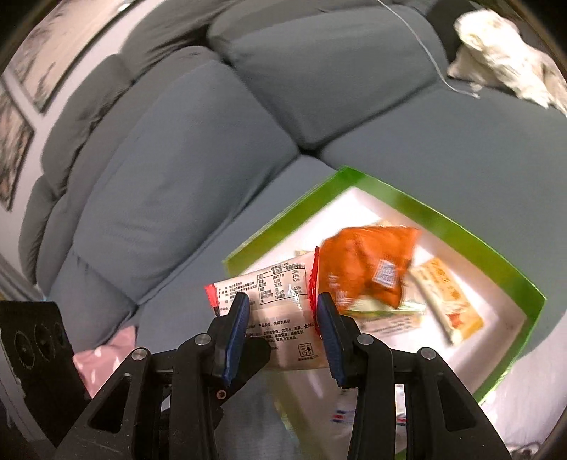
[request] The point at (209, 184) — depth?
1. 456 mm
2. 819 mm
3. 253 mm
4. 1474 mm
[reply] 1. 456 mm
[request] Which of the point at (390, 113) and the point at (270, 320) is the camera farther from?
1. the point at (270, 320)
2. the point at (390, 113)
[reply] 2. the point at (390, 113)
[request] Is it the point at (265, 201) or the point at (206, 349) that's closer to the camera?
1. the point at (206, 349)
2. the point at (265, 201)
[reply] 1. the point at (206, 349)
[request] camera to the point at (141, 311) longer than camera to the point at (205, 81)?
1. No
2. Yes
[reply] 2. Yes
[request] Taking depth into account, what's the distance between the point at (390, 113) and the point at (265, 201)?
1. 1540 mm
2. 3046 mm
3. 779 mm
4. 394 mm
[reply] 4. 394 mm
